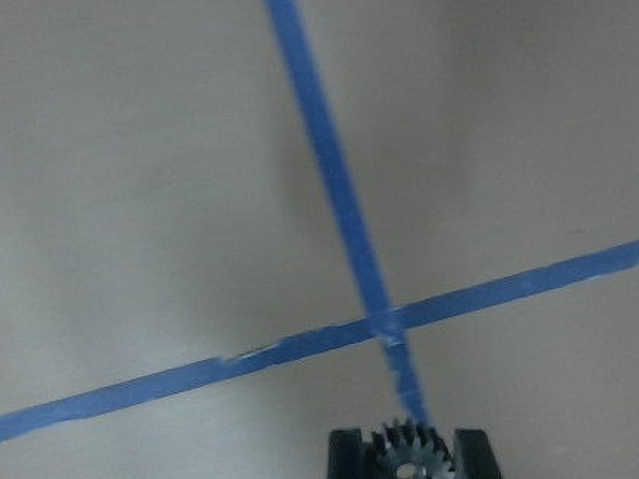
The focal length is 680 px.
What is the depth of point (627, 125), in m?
0.246
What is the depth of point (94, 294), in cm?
24.6
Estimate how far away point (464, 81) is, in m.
0.238
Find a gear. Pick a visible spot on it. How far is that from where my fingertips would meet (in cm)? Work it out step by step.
Where the fingertips would meet: pixel (407, 471), depth ~ 16.0 cm
Gear: pixel (412, 473), depth ~ 14.5 cm
Ahead = object depth - fingertip depth = 14.5 - 16.0 = -1.5 cm
Right of the fingertips ~ 0.0 cm
Down from the fingertips ~ -0.5 cm
Total distance = sqrt(ahead**2 + right**2 + down**2) = sqrt((-1.5)**2 + 0.0**2 + (-0.5)**2) = 1.6 cm
